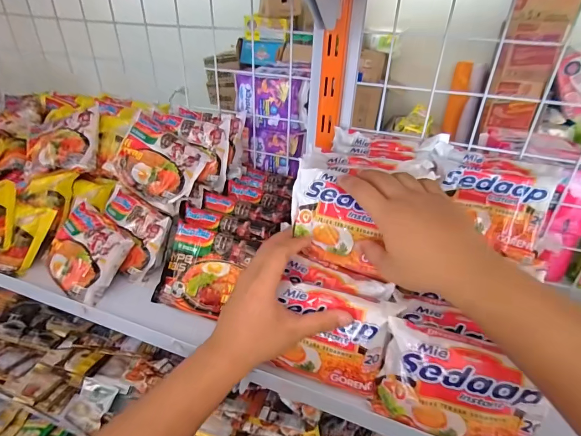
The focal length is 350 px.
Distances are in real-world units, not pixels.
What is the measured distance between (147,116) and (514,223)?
1.745ft

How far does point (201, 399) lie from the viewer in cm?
30.3

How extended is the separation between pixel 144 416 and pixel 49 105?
622mm

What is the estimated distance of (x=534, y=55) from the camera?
5.379 feet

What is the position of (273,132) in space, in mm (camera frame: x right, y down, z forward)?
(-28, -141, 577)

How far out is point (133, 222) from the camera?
0.494 meters

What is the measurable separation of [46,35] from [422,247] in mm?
767

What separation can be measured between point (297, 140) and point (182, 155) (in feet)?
0.604

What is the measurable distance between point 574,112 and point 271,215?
1.961m

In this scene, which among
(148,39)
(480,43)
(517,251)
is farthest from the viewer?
(480,43)

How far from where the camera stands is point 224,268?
1.389ft

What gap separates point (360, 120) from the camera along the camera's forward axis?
2016mm

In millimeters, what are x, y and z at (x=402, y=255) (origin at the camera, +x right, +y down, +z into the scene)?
(96, 32, 298)

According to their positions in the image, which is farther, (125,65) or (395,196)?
(125,65)

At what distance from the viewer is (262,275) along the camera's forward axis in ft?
1.064

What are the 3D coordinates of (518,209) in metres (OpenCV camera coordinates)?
(0.264, -0.010, 0.405)

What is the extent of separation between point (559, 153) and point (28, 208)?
762mm

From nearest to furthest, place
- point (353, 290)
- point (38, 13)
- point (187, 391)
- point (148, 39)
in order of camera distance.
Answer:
point (187, 391) < point (353, 290) < point (148, 39) < point (38, 13)

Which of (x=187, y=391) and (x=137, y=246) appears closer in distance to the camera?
(x=187, y=391)

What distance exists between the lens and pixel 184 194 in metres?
0.519

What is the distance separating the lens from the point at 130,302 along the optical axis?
1.535 feet

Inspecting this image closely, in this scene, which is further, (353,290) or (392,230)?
(353,290)

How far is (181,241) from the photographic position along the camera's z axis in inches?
17.39
